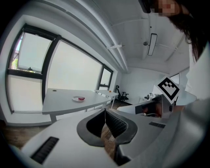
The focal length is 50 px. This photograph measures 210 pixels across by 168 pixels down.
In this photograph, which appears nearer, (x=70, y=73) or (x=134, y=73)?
(x=70, y=73)

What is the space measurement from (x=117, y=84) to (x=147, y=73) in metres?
2.268

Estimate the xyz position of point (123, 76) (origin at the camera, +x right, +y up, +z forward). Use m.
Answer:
(1.318, 0.542, 3.463)

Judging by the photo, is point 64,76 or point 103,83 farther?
point 103,83

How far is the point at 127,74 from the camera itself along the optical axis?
11.000 ft

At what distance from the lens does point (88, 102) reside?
53.3 cm

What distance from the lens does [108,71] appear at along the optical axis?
233.1 cm

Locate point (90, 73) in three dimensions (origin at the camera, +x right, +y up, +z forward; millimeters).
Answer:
(-489, 328, 1557)

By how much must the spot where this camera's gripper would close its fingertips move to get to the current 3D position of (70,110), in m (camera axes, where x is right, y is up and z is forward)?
(-0.286, -0.162, 0.212)

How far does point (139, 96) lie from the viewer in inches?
112.19

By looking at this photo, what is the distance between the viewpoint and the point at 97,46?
3.632 ft

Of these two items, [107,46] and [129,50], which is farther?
[129,50]

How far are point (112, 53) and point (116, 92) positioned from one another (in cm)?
248.2

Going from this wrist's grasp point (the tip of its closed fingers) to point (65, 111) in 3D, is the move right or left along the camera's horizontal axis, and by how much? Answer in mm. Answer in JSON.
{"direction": "left", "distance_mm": 311}

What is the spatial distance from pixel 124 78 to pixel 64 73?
3392 millimetres

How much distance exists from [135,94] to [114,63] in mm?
2432

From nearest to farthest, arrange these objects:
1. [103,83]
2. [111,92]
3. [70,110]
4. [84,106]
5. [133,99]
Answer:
[70,110] < [84,106] < [111,92] < [103,83] < [133,99]

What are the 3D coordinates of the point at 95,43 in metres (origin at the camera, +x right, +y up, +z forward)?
(-0.251, 1.001, 1.018)

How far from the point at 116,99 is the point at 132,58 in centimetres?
322.7

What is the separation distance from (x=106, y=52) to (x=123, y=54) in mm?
539

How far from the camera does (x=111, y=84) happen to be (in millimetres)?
2658

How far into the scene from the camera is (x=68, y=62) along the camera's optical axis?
3.031ft

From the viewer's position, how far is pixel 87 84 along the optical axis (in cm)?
155.1

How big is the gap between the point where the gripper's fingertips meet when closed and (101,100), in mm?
652

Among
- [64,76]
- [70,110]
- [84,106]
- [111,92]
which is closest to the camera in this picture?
[70,110]

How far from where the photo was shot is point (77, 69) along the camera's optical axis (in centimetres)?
116.0

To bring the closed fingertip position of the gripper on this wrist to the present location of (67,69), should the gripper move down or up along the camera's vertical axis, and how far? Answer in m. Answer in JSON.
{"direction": "up", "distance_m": 0.397}
